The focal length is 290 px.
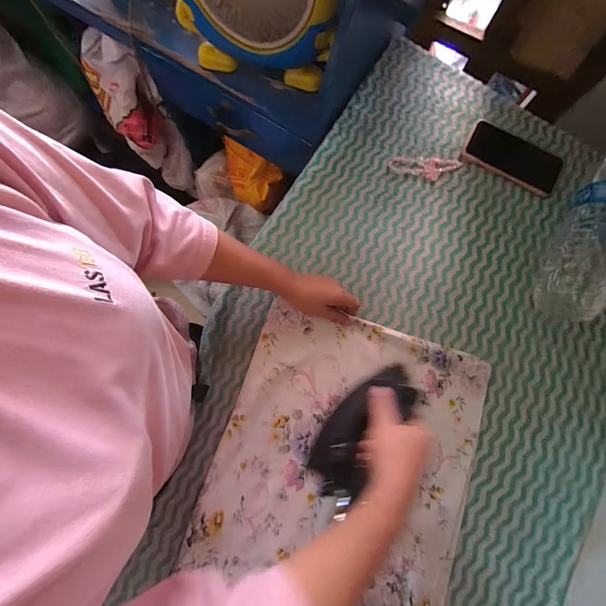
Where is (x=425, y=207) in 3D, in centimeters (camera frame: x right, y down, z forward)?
(20.8, -16.1, 49.8)

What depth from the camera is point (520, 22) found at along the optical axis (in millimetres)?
601

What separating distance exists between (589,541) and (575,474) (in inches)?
3.32

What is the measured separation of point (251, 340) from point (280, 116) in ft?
1.34

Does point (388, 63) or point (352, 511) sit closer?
point (352, 511)

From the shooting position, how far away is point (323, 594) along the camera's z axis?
237 millimetres

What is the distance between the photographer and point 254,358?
1.466 feet

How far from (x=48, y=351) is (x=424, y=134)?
23.38 inches

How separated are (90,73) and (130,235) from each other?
0.65 meters

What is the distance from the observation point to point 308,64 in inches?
19.87

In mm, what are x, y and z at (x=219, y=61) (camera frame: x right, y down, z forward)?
(-147, -423, 516)

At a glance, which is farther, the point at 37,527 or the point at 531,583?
the point at 531,583

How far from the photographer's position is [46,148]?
0.720ft

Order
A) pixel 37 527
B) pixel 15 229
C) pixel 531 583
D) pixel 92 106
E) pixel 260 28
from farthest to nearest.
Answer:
pixel 92 106 > pixel 260 28 > pixel 531 583 > pixel 15 229 > pixel 37 527

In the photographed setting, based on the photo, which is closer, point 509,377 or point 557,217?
point 509,377

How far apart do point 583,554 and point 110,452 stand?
1.955 ft

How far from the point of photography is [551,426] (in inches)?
16.82

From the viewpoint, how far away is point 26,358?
15.4 cm

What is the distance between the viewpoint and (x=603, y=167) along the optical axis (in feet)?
1.54

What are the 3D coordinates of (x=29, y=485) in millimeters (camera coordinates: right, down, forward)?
(-135, 90, 145)

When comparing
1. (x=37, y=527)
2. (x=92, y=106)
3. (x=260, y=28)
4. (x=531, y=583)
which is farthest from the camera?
(x=92, y=106)

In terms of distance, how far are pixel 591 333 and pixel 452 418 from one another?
10.20 inches

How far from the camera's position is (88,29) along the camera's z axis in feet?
1.95
